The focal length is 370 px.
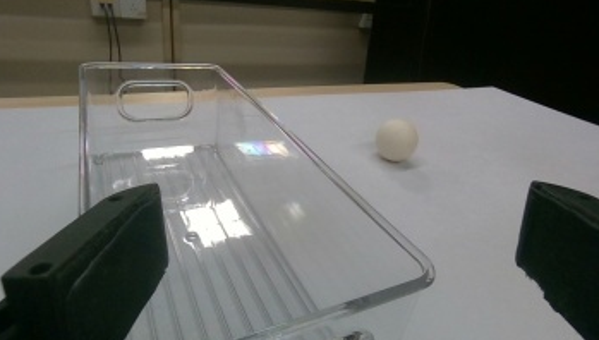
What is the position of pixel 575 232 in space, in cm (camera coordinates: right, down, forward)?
(5.1, 1.2, 6.7)

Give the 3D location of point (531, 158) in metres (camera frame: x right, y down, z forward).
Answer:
(0.258, -0.012, 0.409)

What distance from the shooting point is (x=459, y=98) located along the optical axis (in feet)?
1.897

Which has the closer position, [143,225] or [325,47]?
[143,225]

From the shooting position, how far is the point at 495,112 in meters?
0.543

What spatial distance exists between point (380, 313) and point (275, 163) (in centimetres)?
12.5

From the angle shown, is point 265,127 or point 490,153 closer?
point 265,127

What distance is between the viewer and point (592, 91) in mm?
920

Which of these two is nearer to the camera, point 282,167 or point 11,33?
point 282,167

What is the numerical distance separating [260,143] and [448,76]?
1.304 metres

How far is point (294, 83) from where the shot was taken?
69.36 inches

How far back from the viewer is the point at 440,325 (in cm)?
19.4

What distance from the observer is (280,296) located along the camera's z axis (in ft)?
0.650

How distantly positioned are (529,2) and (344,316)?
1.256 meters

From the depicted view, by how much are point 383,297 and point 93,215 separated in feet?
0.262

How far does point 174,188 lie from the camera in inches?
10.85

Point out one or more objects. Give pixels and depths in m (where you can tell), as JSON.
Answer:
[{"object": "clear bin", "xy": [249, 217]}, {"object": "egg", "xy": [397, 141], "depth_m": 0.337}]

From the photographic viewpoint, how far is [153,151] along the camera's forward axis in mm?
314
